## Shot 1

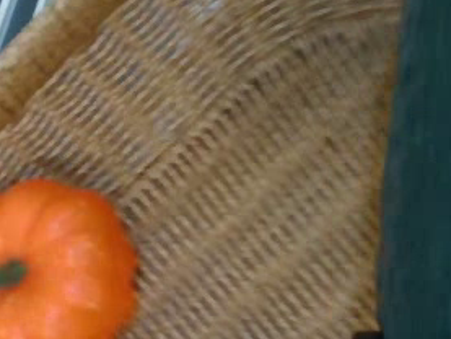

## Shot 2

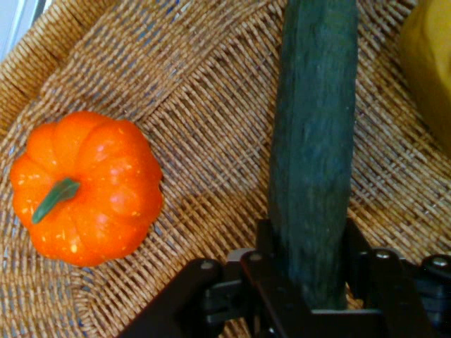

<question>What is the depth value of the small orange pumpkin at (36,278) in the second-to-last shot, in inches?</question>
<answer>The depth of the small orange pumpkin at (36,278) in the second-to-last shot is 15.1 inches.</answer>
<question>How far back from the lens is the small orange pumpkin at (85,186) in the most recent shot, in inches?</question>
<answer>Looking through the camera, the small orange pumpkin at (85,186) in the most recent shot is about 8.4 inches away.</answer>
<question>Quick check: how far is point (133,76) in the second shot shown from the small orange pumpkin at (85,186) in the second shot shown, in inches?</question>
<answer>Taking depth into account, point (133,76) in the second shot shown and the small orange pumpkin at (85,186) in the second shot shown are 2.9 inches apart.</answer>
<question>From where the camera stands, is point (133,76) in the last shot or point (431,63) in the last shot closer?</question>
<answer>In the comparison between point (133,76) in the last shot and point (431,63) in the last shot, the closer to the camera is point (431,63) in the last shot.</answer>
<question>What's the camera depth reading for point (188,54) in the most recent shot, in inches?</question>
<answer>The depth of point (188,54) in the most recent shot is 10.0 inches.</answer>
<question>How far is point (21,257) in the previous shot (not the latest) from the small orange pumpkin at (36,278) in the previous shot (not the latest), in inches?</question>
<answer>The small orange pumpkin at (36,278) in the previous shot (not the latest) lies at a distance from point (21,257) in the previous shot (not the latest) of about 0.4 inches.</answer>
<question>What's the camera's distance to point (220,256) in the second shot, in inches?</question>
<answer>Point (220,256) in the second shot is at a depth of 9.7 inches.</answer>
